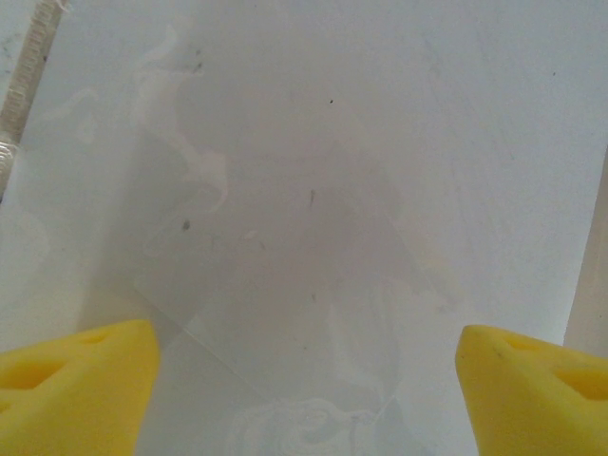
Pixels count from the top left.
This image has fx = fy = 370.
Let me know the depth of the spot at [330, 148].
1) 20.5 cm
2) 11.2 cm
2) 11.2 cm
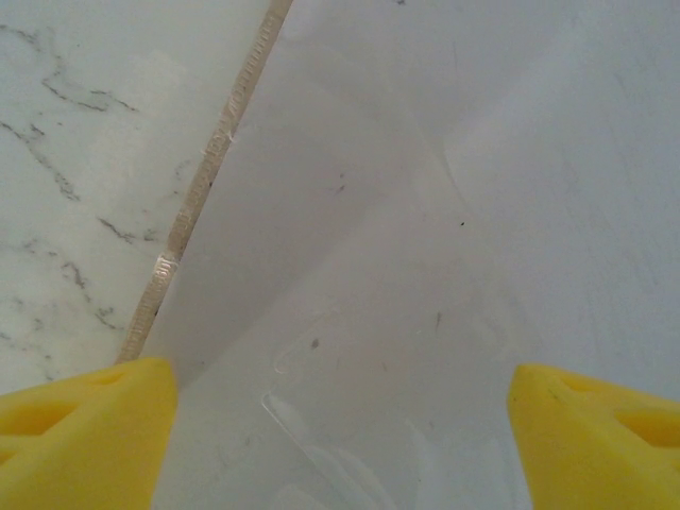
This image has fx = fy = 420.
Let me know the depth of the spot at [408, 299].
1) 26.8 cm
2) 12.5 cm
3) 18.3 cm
2) 12.5 cm
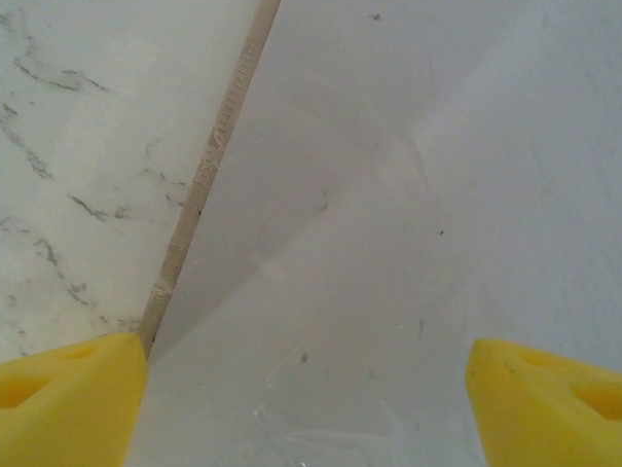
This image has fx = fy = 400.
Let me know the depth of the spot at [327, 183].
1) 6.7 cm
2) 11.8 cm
2) 11.8 cm
